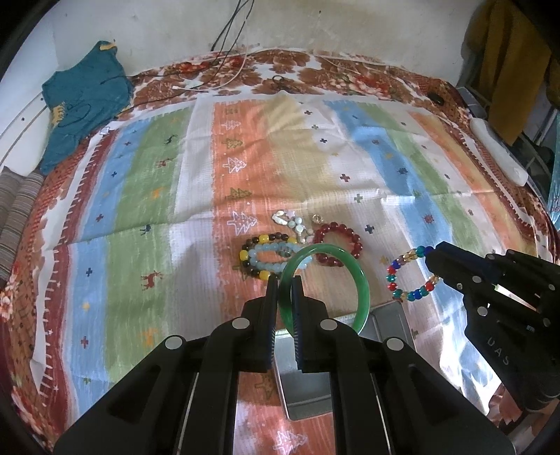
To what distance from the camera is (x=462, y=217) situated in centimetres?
35.9

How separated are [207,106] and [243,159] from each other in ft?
0.844

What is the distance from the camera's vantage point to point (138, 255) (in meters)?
0.260

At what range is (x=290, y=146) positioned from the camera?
0.409 meters

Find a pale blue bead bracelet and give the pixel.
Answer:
(271, 257)

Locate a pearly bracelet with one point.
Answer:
(291,221)

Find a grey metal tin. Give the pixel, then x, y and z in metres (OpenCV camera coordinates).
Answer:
(308, 385), at (0.028, 0.177, 0.199)

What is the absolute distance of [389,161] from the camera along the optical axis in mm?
414

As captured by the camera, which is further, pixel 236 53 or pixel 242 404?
pixel 236 53

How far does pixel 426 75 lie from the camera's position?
0.730m

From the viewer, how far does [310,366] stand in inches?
2.45

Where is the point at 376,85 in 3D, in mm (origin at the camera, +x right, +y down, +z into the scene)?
(366, -575, 653)

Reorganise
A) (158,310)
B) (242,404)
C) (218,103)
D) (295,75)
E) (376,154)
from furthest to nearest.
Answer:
(295,75) > (218,103) > (376,154) > (158,310) > (242,404)

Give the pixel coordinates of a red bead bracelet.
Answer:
(356, 247)

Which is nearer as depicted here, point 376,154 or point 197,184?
point 197,184

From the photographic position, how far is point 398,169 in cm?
39.7

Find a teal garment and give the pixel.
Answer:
(84, 102)

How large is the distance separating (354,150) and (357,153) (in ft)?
0.035

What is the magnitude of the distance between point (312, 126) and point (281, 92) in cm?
20.7

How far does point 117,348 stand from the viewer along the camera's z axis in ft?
0.613

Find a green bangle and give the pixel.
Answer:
(362,280)

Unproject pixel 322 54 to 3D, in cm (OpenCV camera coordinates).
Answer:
(16.1, -74.3, 66.9)

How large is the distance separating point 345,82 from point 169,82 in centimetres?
64.3
